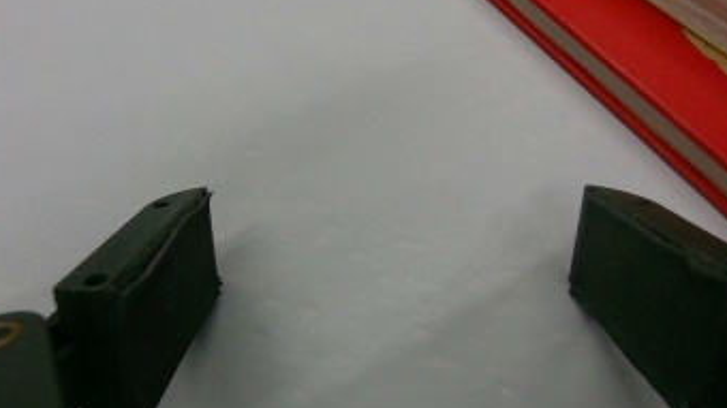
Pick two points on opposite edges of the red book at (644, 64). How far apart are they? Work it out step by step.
Actual size ≈ 2.8 cm
Edge pixels: (608, 106), (678, 28)
Size in pixels = √((678 - 608)² + (106 - 28)²) = 105 px
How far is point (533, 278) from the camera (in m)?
0.104
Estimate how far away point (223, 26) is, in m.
0.143
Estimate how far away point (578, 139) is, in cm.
12.2
